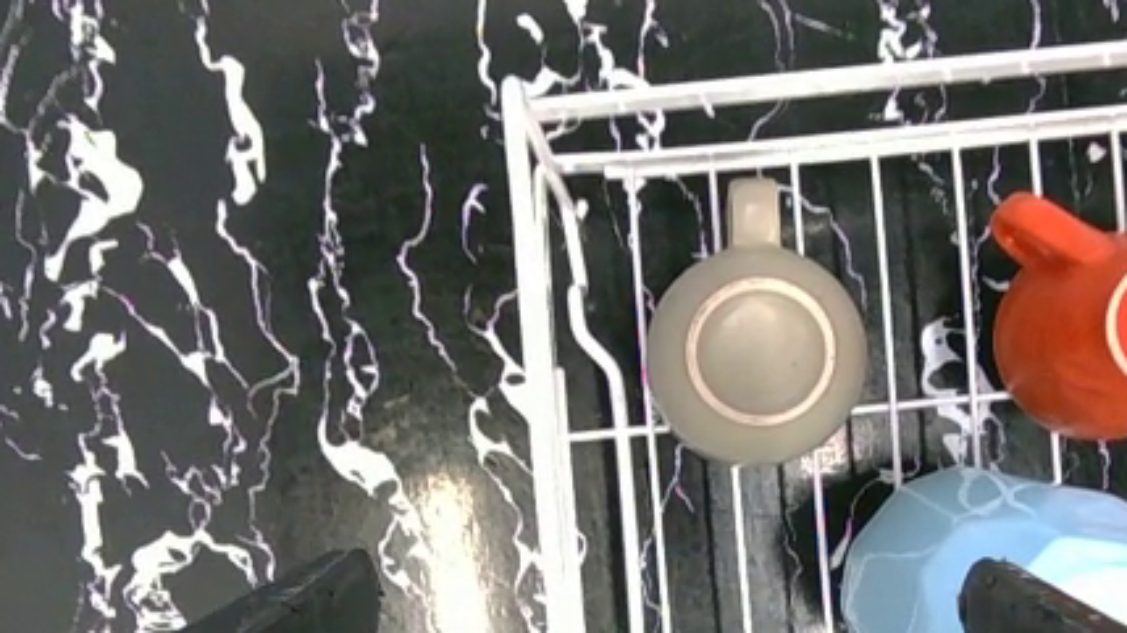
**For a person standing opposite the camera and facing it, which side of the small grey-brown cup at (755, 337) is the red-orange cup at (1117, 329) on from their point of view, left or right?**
left

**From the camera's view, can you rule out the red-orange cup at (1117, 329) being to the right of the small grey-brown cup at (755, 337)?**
no

